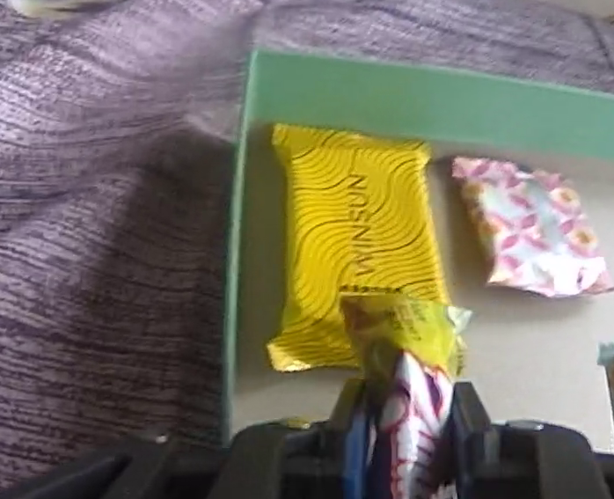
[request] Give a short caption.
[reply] Gripper holding a packet over a box
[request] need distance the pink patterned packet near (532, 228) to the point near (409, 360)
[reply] 0.174 m
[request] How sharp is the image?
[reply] The image is somewhat soft and blurry.
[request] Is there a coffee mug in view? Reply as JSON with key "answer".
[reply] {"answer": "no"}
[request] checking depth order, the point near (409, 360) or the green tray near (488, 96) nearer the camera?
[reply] The point near (409, 360)
